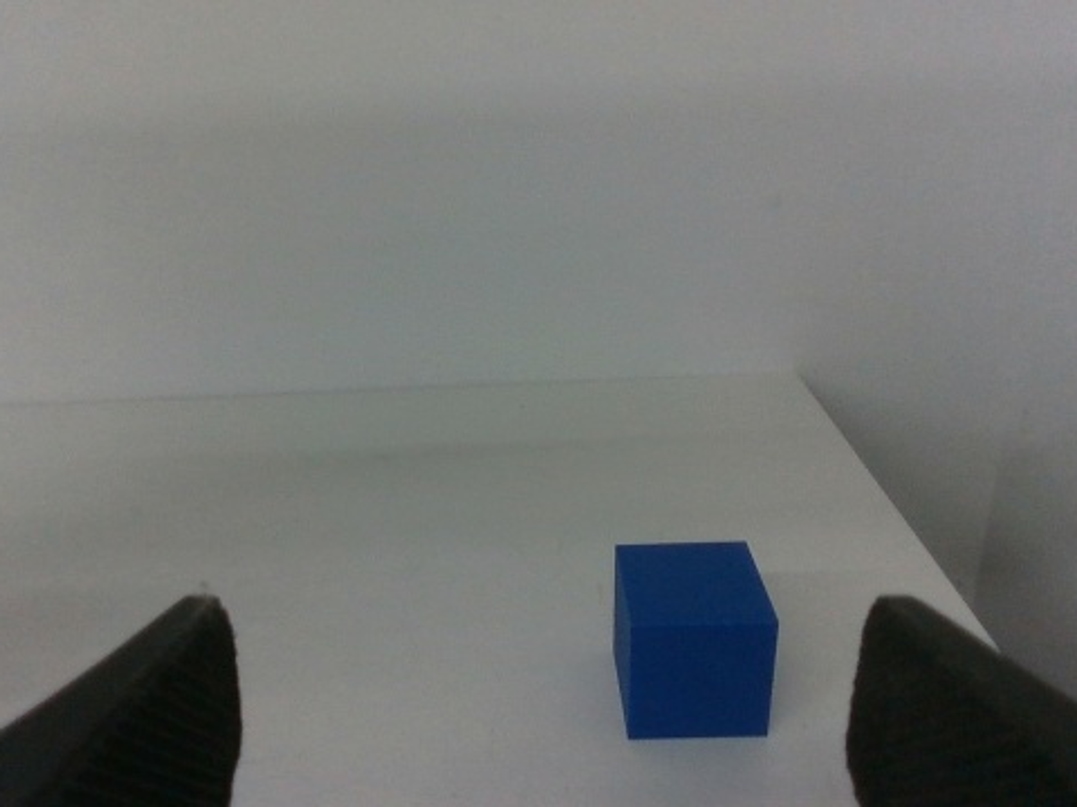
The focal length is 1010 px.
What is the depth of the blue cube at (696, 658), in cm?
35.6
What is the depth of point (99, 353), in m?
0.647
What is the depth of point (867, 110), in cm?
58.9
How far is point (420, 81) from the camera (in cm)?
57.6
